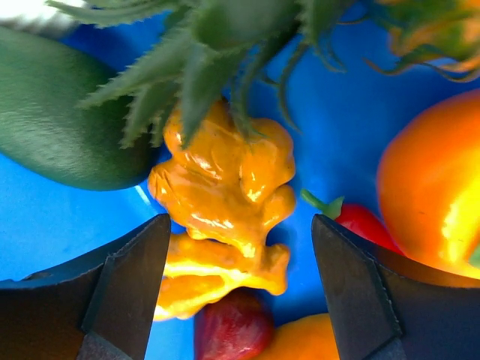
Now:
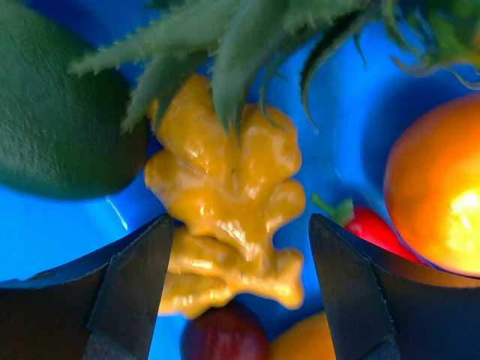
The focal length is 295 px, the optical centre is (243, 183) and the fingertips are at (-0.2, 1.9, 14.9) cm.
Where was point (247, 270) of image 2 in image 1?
[243, 266]
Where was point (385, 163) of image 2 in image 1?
[376, 165]
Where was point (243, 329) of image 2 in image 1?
[248, 313]
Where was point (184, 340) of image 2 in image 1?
[196, 326]
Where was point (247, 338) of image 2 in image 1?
[251, 321]
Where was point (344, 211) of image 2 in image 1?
[334, 208]
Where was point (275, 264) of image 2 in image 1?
[268, 259]
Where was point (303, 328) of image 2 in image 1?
[304, 324]
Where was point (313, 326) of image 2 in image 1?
[314, 325]
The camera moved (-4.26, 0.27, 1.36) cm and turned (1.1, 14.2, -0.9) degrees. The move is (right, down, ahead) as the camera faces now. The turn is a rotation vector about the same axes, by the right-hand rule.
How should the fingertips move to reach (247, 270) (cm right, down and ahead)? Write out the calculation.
Match in image 1: (243, 266)
Lens distortion: small
Corrected for the turn = (243, 266) rotated by (-1.1, -14.2, 0.9) degrees = (167, 274)
Shift in x = 167 - 247 = -80 px
Pixels from centre = 167 - 243 = -76 px
Depth = (focal length * move right - pixels from centre * move ahead) / shift = (295 * (-4.26) - (-76) * 1.36) / (-80) = (-1256.7 - (-103.36)) / (-80) = -1153.34 / (-80) = 14.4 cm
Right of the camera = (x - centre x) * depth / focal length = (247 - 243) * 14.4 / 295 = 0.2 cm
Down from the camera = (y - centre y) * depth / focal length = (270 - 183) * 14.4 / 295 = 4.2 cm
From the fingertips = (right, down, depth) - fingertips = (0.2, 4.2, 14.4) - (-0.2, 1.9, 14.9) = (0.4, 2.3, -0.5) cm
If I closed now, would that point be between the fingertips? maybe
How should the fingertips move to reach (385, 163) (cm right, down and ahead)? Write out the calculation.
Match in image 1: (376, 165)
Lens distortion: small
Corrected for the turn = (376, 165) rotated by (-1.1, -14.2, 0.9) degrees = (295, 173)
Shift in x = 295 - 385 = -90 px
Pixels from centre = 295 - 243 = 52 px
Depth = (focal length * move right - pixels from centre * move ahead) / shift = (295 * (-4.26) - 52 * 1.36) / (-90) = (-1256.7 - 70.72) / (-90) = -1327.42 / (-90) = 14.7 cm
Right of the camera = (x - centre x) * depth / focal length = (385 - 243) * 14.7 / 295 = 7.1 cm
Down from the camera = (y - centre y) * depth / focal length = (163 - 183) * 14.7 / 295 = -1.0 cm
From the fingertips = (right, down, depth) - fingertips = (7.1, -1.0, 14.7) - (-0.2, 1.9, 14.9) = (7.3, -2.9, -0.2) cm
If I closed now, would that point be between the fingertips? no
